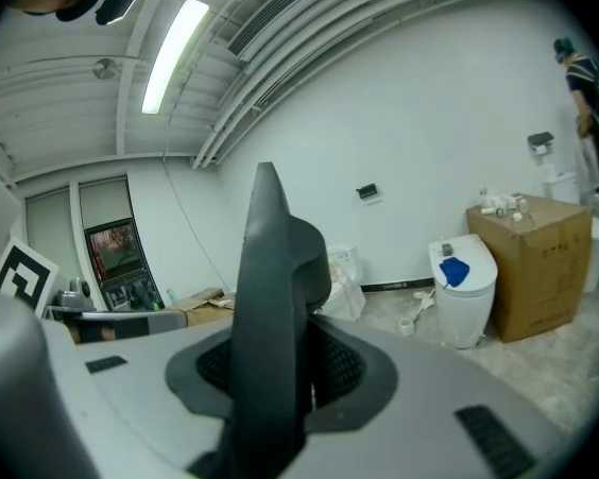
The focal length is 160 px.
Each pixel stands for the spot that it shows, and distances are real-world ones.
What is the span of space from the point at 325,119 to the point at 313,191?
780 millimetres

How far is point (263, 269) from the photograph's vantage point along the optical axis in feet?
0.298

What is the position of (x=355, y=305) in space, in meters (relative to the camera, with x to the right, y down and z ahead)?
(0.463, 0.542, 1.253)

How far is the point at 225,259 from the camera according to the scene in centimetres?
241.8

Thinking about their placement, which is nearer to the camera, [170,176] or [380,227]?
[380,227]

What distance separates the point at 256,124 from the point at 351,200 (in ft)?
5.419

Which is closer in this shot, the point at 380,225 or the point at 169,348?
the point at 169,348

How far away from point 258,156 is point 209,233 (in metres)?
1.397

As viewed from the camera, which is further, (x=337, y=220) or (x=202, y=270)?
(x=202, y=270)

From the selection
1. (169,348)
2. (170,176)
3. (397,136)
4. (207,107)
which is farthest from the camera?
(170,176)

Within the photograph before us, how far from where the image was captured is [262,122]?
5.937 ft

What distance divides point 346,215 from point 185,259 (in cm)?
219.5

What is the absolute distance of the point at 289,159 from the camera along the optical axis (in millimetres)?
1773

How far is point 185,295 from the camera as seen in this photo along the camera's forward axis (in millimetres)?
1831

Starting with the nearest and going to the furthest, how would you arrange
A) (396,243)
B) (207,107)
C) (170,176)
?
(396,243) < (207,107) < (170,176)

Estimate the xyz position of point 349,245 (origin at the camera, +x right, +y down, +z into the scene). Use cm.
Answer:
(48.6, 6.3, 152.3)

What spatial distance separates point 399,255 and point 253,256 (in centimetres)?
167.4

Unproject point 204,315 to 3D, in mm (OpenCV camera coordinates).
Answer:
(-739, 614, 1075)

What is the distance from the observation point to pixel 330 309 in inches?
44.04

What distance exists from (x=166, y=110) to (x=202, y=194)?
1376 millimetres

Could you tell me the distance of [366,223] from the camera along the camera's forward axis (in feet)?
5.014

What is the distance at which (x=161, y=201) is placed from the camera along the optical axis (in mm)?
1829

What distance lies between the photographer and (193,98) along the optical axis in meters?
1.304
